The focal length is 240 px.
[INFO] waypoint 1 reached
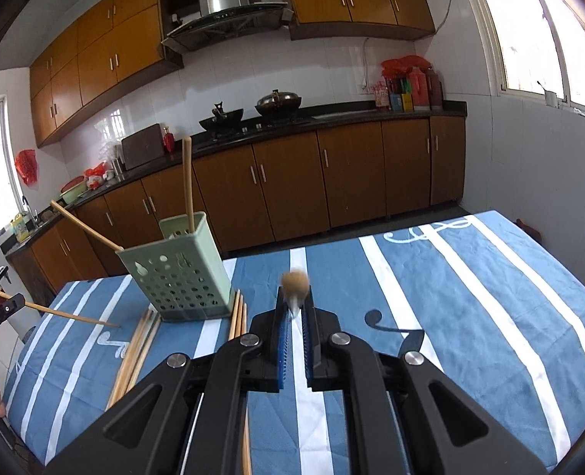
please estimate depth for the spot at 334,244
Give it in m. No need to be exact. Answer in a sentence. Its depth is about 0.44 meters.
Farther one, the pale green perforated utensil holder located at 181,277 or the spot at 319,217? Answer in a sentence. The spot at 319,217 is farther.
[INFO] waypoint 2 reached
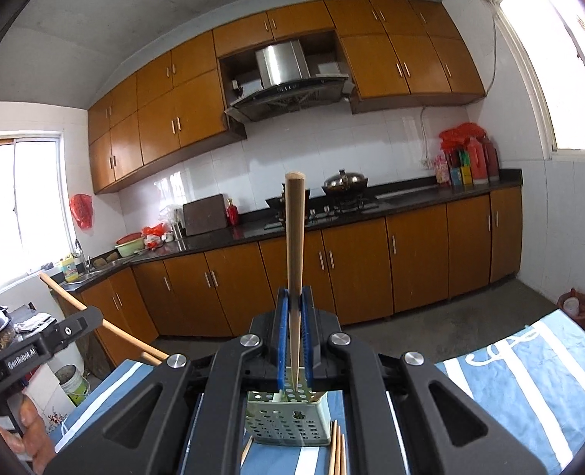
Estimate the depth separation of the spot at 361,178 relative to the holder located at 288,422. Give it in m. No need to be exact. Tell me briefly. Around 1.23 meters, I think.
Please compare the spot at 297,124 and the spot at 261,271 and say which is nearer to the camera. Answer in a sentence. It's the spot at 261,271.
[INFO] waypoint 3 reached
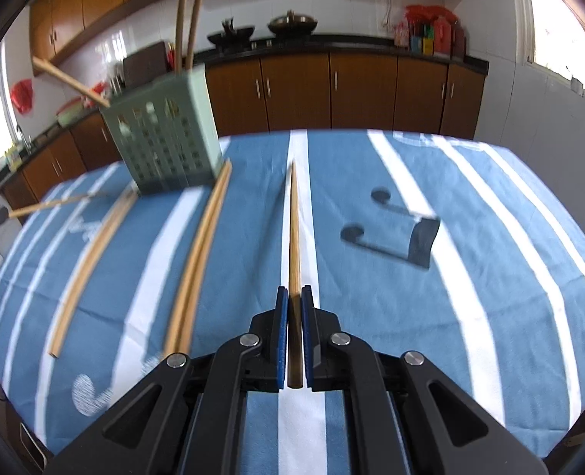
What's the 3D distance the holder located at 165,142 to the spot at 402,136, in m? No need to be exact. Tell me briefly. Just about 0.38 meters.
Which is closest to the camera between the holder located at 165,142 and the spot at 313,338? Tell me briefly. The spot at 313,338, by the look of it.
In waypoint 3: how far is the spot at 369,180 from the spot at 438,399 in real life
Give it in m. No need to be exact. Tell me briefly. ~0.25 meters
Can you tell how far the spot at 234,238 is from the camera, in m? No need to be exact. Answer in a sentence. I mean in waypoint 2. It's roughly 1.49 meters from the lens.
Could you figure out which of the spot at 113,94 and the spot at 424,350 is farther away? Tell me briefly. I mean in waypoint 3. Farther: the spot at 113,94
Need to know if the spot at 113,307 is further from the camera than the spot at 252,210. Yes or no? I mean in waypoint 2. No
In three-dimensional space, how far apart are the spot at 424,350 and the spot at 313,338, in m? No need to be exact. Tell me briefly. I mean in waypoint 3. roughly 0.10 meters
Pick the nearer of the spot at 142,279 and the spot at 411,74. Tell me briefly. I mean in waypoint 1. The spot at 142,279, by the look of it.
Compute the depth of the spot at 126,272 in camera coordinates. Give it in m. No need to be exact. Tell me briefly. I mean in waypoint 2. Looks like 1.59 meters.
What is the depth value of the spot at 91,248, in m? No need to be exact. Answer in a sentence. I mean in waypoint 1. I'd say 1.48 meters.
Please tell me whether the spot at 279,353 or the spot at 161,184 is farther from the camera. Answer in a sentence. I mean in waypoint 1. The spot at 161,184 is more distant.
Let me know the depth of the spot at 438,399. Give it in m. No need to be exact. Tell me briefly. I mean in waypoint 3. 0.05 meters from the camera.
